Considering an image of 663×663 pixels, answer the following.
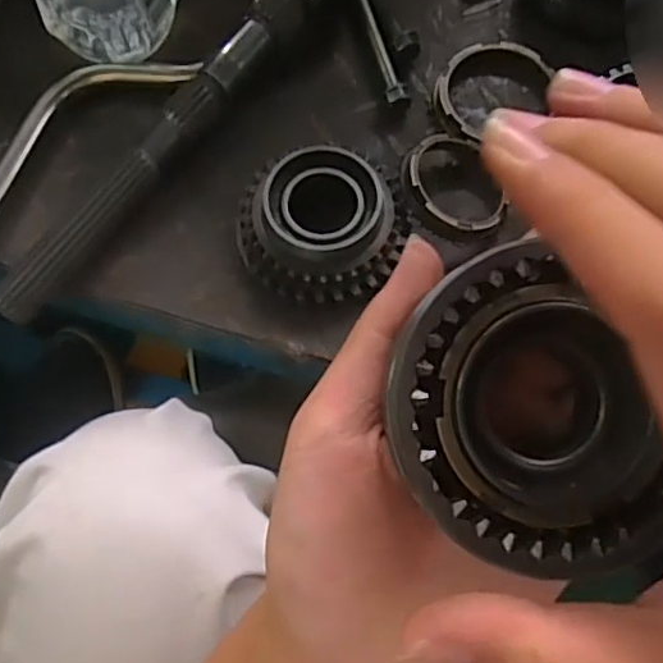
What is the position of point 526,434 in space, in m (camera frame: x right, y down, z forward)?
(0.050, 0.026, 0.182)

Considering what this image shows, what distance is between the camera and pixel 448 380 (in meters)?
0.175

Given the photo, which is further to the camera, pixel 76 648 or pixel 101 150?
pixel 101 150

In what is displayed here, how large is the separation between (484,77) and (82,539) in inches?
11.13

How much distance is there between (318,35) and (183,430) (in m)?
0.202

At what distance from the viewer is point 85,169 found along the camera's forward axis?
0.346 metres

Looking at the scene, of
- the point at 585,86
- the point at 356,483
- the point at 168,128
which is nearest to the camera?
the point at 585,86

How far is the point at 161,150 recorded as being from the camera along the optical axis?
1.068 ft

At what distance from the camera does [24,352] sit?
29.71 inches

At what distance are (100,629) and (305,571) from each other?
108 millimetres

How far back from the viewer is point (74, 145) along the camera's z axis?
0.344 meters

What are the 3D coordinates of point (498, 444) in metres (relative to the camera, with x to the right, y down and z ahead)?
(0.043, 0.029, 0.183)

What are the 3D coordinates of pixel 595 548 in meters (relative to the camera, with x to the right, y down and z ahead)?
(0.063, 0.052, 0.171)

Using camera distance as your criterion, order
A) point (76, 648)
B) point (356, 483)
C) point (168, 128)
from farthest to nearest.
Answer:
point (168, 128), point (76, 648), point (356, 483)

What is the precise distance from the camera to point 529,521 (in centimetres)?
17.5

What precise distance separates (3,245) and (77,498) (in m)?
0.128

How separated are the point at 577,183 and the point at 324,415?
9.5cm

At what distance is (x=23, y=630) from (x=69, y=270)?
0.477 feet

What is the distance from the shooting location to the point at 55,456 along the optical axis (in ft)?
0.952

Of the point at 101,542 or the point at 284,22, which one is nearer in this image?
the point at 101,542

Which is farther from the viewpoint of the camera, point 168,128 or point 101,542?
point 168,128

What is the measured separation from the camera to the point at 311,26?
0.347 meters

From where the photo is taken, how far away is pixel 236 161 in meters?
0.336
